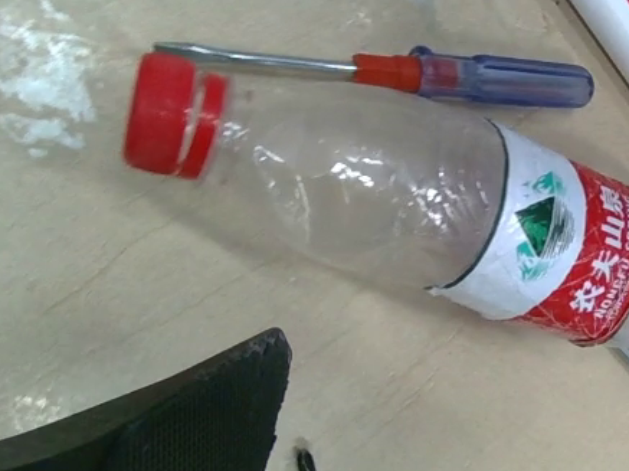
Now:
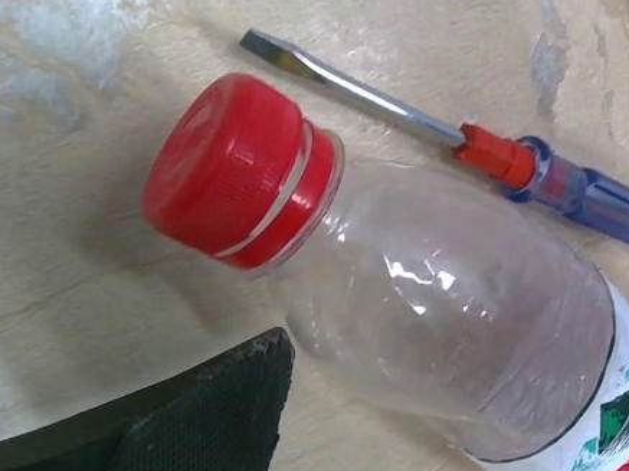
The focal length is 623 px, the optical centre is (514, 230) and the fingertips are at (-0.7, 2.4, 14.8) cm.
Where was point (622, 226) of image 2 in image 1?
[541, 94]
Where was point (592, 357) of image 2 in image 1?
[489, 176]
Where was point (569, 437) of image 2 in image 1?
[497, 244]
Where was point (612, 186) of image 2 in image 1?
[503, 62]
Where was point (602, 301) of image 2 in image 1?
[487, 138]
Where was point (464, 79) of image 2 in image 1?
[345, 23]
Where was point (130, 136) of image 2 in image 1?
[113, 141]
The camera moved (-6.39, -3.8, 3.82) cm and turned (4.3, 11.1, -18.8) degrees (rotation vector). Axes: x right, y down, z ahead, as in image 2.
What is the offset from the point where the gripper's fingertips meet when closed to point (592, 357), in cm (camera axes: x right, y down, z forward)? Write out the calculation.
In image 1: (489, 176)
Lens distortion: small
With the camera's turn undone = (489, 176) rotated by (-4.3, -11.1, 18.8) degrees = (380, 196)
Parallax in x = 380 − 592 = -212 px
Pixels from centre = 380 − 514 = -134 px
Depth = (focal length × move right − pixels from centre × move ahead) ÷ parallax = (623 × (-6.39) − (-134) × 3.82) ÷ (-212) = (-3980.97 − (-511.88)) ÷ (-212) = -3469.09 ÷ (-212) = 16.4 cm
Right of the camera = (x − centre x) × depth ÷ focal length = (592 − 514) × 16.4 ÷ 623 = 2.1 cm
Down from the camera = (y − centre y) × depth ÷ focal length = (357 − 230) × 16.4 ÷ 623 = 3.3 cm
Offset = (right, down, depth) − fingertips = (2.1, 3.3, 16.4) − (-0.7, 2.4, 14.8) = (2.8, 0.9, 1.6) cm
Would closing now pinch that exact spot? maybe
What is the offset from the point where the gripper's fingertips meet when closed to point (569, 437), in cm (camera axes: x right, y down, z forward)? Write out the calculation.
In image 1: (497, 244)
Lens distortion: small
With the camera's turn undone = (497, 244) rotated by (-4.3, -11.1, 18.8) degrees = (364, 265)
Parallax in x = 364 − 569 = -205 px
Pixels from centre = 364 − 514 = -150 px
Depth = (focal length × move right − pixels from centre × move ahead) ÷ parallax = (623 × (-6.39) − (-150) × 3.82) ÷ (-205) = (-3980.97 − (-573)) ÷ (-205) = -3407.97 ÷ (-205) = 16.6 cm
Right of the camera = (x − centre x) × depth ÷ focal length = (569 − 514) × 16.6 ÷ 623 = 1.5 cm
Down from the camera = (y − centre y) × depth ÷ focal length = (437 − 230) × 16.6 ÷ 623 = 5.5 cm
Offset = (right, down, depth) − fingertips = (1.5, 5.5, 16.6) − (-0.7, 2.4, 14.8) = (2.2, 3.1, 1.8) cm
Would closing now pinch that exact spot? no
